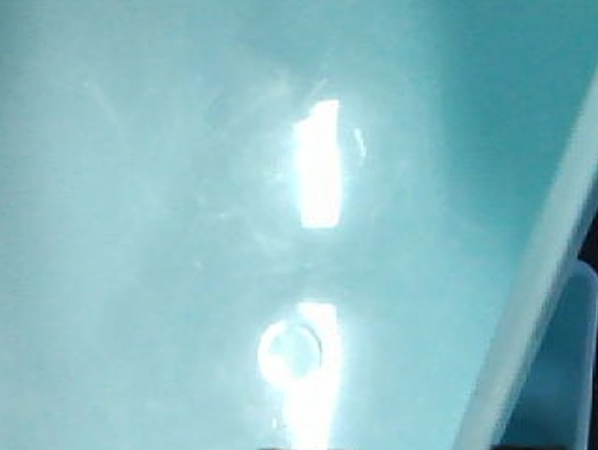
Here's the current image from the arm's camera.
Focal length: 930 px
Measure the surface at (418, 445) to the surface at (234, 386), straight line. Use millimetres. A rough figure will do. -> I'd say 44 mm.
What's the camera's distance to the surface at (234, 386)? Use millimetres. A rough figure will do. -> The surface at (234, 386) sits about 204 mm away.
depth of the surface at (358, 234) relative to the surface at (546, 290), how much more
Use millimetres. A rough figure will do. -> Estimated 85 mm.
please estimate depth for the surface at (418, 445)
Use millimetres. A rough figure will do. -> Roughly 184 mm.
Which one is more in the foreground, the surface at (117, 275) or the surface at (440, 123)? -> Should be the surface at (440, 123).
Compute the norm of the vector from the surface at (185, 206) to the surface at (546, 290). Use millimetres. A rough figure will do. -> That's roughly 118 mm.
